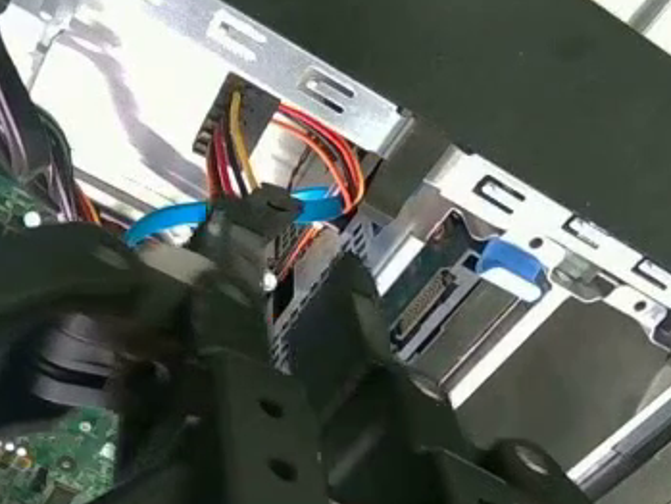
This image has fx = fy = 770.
[request] Which object has the greater depth, the point at (422, 464) or the point at (4, 70)?
[reply] the point at (4, 70)
[request] How far back from the lens is the point at (339, 218)?
[reply] 271 mm
[request] Report the depth value at the point at (316, 453).
[reply] 85 mm
[request] Depth of the point at (475, 483) from the viewer?
[reply] 98 mm
